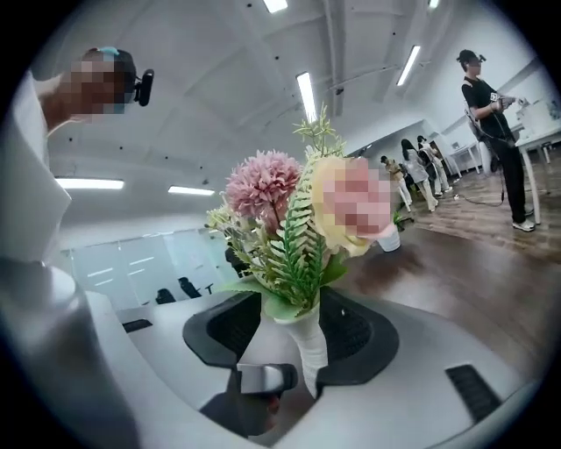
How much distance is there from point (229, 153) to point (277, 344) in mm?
4128

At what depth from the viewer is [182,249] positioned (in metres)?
3.006

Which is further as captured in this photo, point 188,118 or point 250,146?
point 250,146

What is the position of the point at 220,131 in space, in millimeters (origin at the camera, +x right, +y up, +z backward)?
(-1524, 2146, -2513)

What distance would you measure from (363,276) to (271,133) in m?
3.994

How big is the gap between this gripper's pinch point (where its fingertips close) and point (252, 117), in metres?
3.615

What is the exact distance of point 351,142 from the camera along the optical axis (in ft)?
10.891

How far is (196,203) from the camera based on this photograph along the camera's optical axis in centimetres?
376.3

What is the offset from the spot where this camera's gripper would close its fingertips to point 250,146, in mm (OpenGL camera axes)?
(-1040, 2279, -3339)

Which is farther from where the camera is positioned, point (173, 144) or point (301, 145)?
point (301, 145)

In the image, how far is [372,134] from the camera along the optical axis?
308.0 centimetres

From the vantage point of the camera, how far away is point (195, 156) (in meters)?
2.763

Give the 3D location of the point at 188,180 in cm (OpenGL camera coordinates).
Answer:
(-281.5, 127.0, -323.2)

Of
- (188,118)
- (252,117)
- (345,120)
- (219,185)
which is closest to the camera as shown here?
(188,118)

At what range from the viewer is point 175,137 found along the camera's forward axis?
6.509ft

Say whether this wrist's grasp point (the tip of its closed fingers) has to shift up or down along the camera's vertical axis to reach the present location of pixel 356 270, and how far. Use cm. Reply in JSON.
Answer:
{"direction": "down", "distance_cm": 13.6}

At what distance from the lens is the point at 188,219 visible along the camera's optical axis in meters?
3.522

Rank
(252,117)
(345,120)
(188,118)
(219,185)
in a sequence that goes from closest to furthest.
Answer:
(188,118) < (252,117) < (345,120) < (219,185)

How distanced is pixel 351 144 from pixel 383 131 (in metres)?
1.102

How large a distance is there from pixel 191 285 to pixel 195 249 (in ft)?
4.168

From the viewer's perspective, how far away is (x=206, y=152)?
2859mm

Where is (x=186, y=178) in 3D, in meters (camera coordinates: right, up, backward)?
(-2.817, 1.287, -3.114)

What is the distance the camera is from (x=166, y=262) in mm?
2466

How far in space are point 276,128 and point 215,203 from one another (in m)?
3.238

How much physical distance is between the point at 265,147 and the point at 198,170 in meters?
2.069

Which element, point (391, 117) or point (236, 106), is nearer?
point (236, 106)

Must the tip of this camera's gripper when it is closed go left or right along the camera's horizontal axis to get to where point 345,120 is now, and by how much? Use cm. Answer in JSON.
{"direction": "right", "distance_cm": 179.2}
